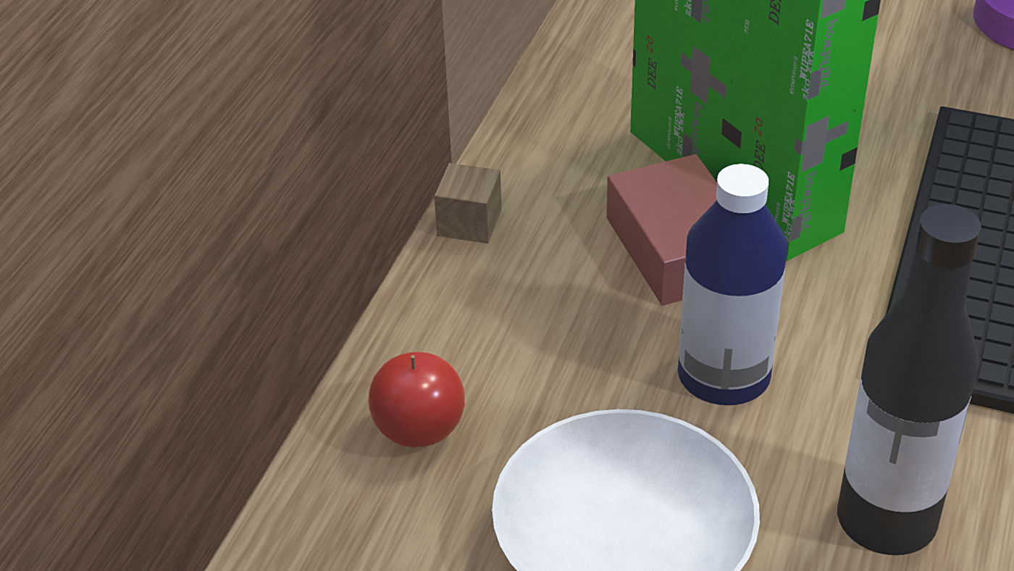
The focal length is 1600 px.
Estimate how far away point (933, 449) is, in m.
0.878
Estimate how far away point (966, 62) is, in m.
1.304
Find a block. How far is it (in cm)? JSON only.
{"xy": [468, 203], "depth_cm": 113.1}
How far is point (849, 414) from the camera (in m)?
1.023
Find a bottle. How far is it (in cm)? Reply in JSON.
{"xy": [914, 394], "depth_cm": 84.9}
